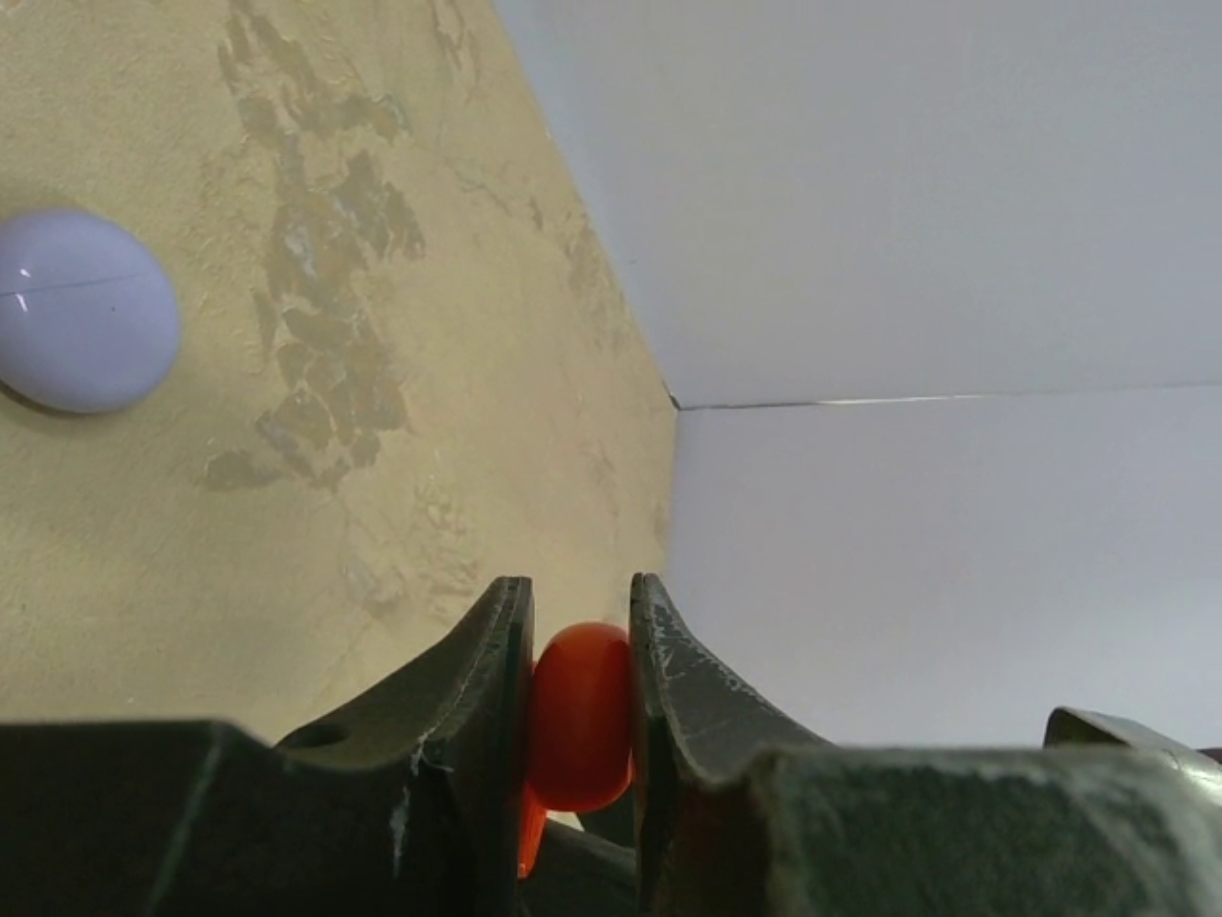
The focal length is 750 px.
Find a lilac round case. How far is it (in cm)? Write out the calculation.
Pixel: (90, 333)
Edge pixels: (90, 214), (90, 411)
Span in the image = 411 - 214 = 197 px
Physical span ≈ 4.9 cm
Depth = focal length * physical span / span in the image = 750 * 4.9 / 197 = 18.7 cm
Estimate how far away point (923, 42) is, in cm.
46.1
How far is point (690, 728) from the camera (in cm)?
7.6
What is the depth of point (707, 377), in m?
0.837
